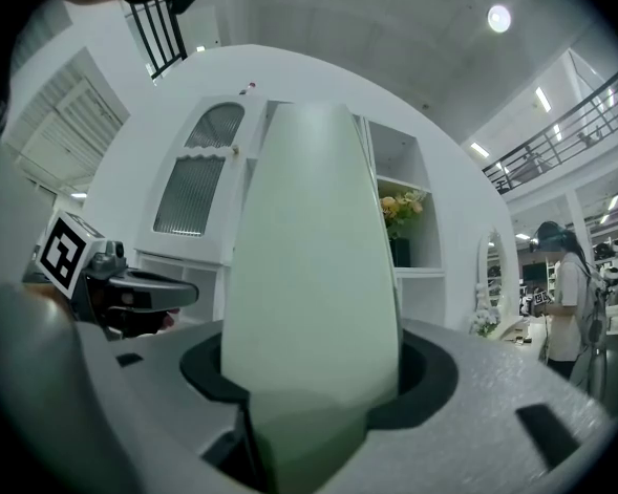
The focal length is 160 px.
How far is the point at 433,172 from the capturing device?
2.753 ft

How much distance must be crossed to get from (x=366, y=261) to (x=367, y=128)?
2.221 ft

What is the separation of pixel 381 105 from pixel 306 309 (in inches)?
60.62

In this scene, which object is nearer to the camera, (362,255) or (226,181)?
(362,255)

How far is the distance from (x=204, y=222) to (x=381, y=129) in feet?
2.491

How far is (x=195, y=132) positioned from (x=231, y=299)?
649 millimetres

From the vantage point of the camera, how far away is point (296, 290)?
66mm

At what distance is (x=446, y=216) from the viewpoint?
2.553ft

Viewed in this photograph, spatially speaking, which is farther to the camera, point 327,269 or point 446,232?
point 446,232

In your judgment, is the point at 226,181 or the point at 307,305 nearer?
the point at 307,305

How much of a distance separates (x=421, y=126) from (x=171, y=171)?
1.709m

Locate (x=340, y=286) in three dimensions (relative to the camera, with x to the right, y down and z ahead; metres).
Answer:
(0.013, 0.017, 0.066)

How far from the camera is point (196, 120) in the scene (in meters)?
0.410

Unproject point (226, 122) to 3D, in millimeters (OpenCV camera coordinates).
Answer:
(-296, -432, 425)

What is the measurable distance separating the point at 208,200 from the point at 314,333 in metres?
0.448

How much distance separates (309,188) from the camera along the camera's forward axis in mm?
86

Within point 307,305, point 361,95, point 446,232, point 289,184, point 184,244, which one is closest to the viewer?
point 307,305

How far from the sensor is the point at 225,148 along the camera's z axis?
1.315 feet

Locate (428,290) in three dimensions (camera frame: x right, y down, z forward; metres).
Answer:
(0.469, 0.177, 0.527)

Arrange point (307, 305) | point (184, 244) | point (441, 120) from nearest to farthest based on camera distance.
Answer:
point (307, 305) → point (184, 244) → point (441, 120)

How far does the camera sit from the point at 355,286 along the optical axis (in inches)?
2.62

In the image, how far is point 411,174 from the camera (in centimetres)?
58.8

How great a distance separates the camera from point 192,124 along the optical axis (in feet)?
1.329
